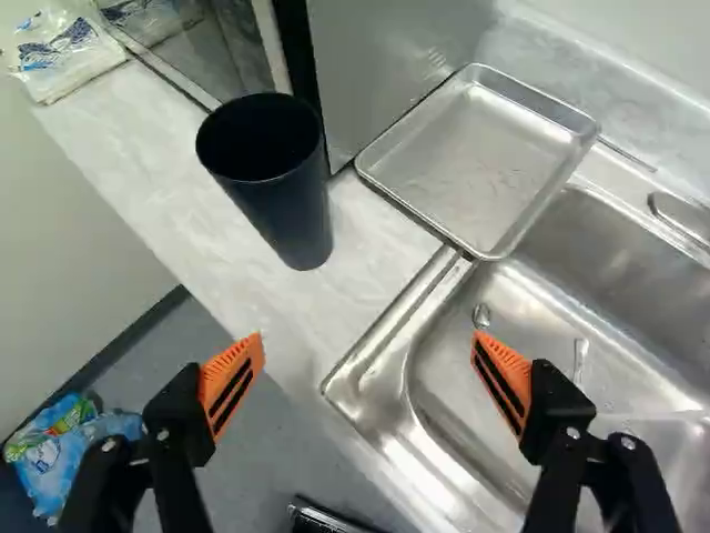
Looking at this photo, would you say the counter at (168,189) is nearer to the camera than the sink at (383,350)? Nope.
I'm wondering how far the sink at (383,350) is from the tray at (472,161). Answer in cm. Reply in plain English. Measured point to point, the tray at (472,161) and the sink at (383,350) are 30.2 centimetres apart.
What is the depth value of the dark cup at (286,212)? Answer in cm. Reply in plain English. Relative to the camera, the dark cup at (286,212) sits at a depth of 20.6 centimetres.
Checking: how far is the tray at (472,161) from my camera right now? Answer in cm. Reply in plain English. From where the picture was taken, the tray at (472,161) is about 38.6 centimetres away.
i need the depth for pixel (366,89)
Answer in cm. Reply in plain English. In camera coordinates, pixel (366,89) has a depth of 28.6 centimetres.
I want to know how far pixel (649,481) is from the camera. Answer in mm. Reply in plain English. Pixel (649,481) has a depth from the camera of 83 millimetres.
